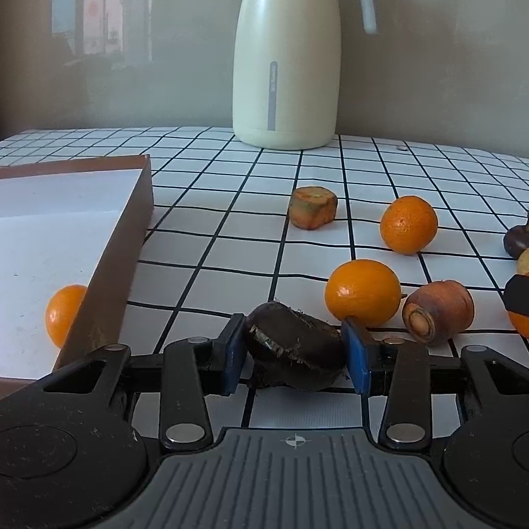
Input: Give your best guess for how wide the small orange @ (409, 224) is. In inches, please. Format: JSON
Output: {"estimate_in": 1.5}
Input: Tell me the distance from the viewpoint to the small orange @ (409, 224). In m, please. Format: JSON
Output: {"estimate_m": 0.224}
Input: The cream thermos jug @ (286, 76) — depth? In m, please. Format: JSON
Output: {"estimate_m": 0.383}
